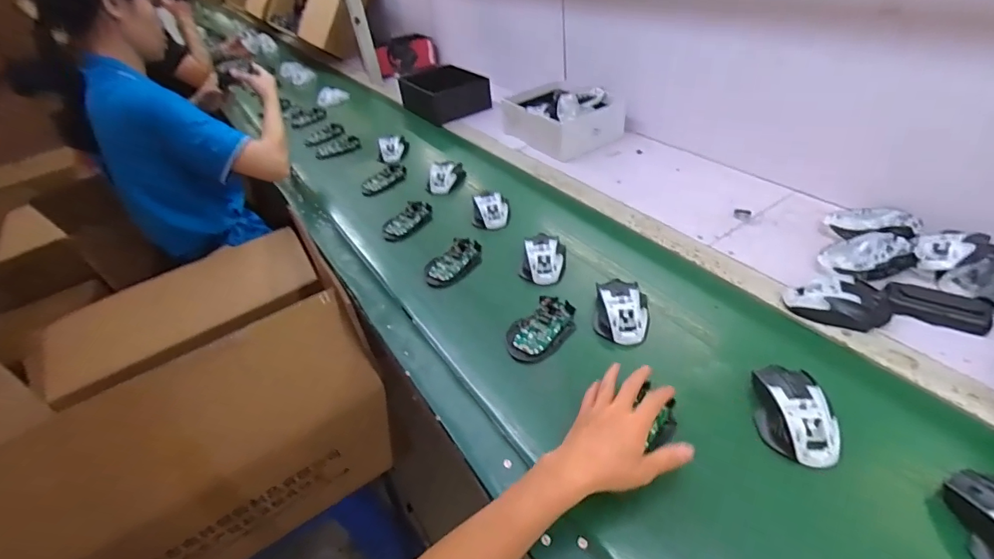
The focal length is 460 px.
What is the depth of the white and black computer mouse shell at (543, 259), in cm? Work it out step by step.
Opposite edges: (542, 232), (542, 286)
True size ≈ 8.6 cm
Apparent size = 286 - 232 = 54 px
Distance = focal length × true size / apparent size = 460 × 8.6 / 54 = 73.3 cm
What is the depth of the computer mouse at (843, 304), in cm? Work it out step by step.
Opposite edges: (783, 293), (892, 315)
True size ≈ 14.6 cm
Apparent size = √((892 - 783)² + (315 - 293)²) = 111 px
Distance = focal length × true size / apparent size = 460 × 14.6 / 111 = 60.5 cm
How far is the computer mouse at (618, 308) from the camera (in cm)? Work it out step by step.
Opposite edges: (621, 280), (621, 345)
True size ≈ 9.1 cm
Apparent size = 345 - 280 = 65 px
Distance = focal length × true size / apparent size = 460 × 9.1 / 65 = 64.4 cm
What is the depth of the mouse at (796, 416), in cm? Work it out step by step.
Opposite edges: (802, 369), (802, 465)
True size ≈ 10.2 cm
Apparent size = 465 - 369 = 96 px
Distance = focal length × true size / apparent size = 460 × 10.2 / 96 = 48.9 cm
